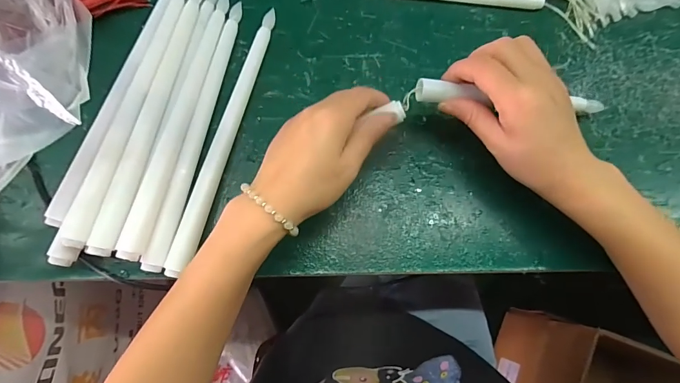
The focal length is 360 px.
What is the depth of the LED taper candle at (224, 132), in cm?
32.0
